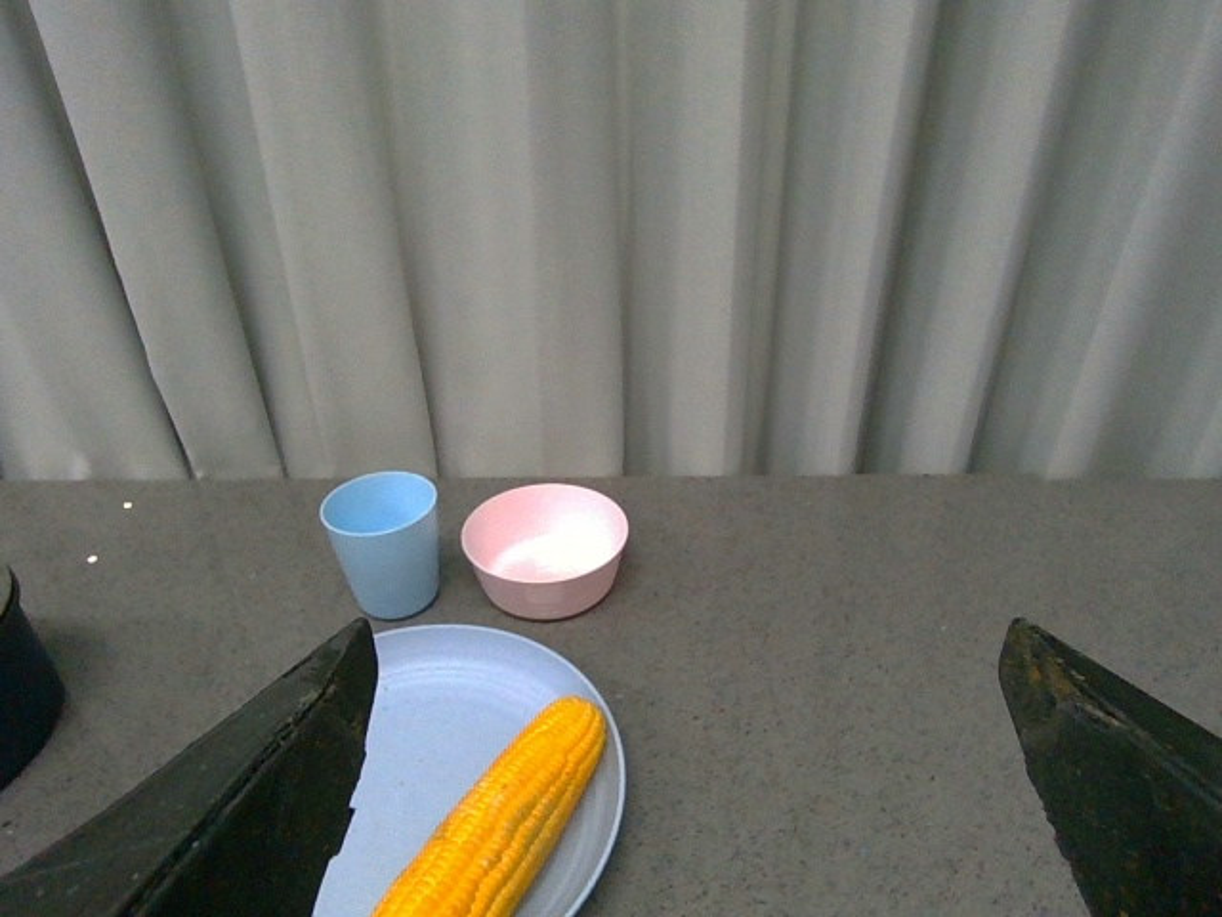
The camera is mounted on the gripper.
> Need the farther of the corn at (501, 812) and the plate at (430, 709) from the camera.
Looks like the plate.
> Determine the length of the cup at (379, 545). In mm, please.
Maybe 106mm.
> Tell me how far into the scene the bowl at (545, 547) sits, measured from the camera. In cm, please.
It's roughly 60.7cm from the lens.
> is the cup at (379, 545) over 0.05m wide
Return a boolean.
true
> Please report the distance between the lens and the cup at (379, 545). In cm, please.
About 50.0cm.
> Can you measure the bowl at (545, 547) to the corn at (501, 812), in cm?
Straight line: 27.6cm.
